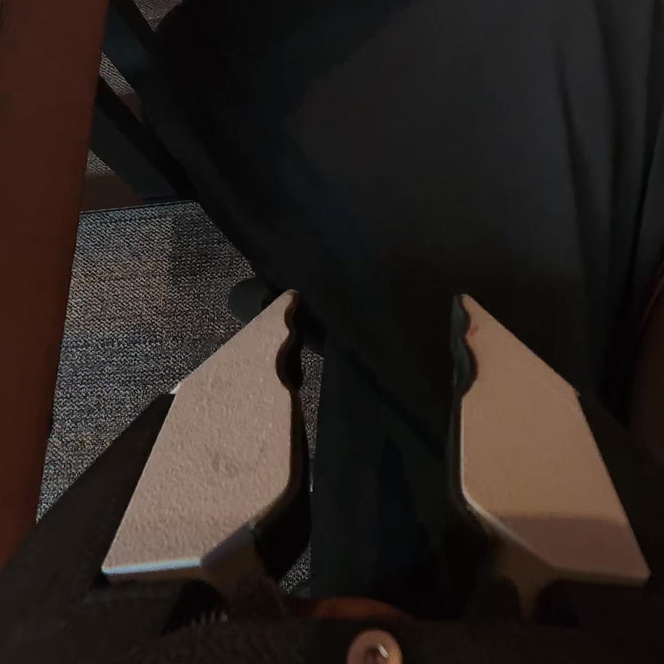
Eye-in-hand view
3D dist the black chair seat located at column 247, row 61 to the spot at column 33, row 209:
0.12 metres
3D dist the spot at column 339, row 78 to the spot at column 365, row 362:
0.12 metres
3D dist the spot at column 643, row 511 to the spot at column 7, row 542:
0.12 metres
